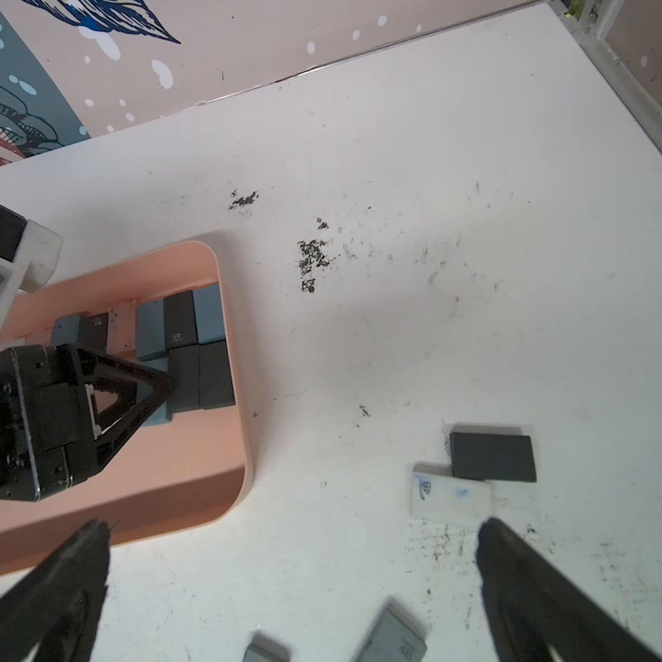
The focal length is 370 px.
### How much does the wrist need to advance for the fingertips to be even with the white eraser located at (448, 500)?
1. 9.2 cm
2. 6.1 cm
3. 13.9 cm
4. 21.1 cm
1.

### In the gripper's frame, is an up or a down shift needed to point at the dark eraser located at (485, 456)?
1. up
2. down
2.

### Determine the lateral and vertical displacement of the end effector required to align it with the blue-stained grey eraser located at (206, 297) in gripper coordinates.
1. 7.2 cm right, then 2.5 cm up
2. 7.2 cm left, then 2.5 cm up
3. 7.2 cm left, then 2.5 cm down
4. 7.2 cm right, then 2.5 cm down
3.

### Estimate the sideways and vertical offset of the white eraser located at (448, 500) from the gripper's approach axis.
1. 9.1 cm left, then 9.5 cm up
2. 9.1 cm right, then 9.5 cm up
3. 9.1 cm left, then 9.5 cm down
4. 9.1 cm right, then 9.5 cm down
4.

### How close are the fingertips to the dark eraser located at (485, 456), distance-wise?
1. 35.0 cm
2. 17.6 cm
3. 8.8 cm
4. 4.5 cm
2.

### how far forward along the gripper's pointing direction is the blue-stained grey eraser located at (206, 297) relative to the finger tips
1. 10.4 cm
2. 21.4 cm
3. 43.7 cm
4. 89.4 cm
2.

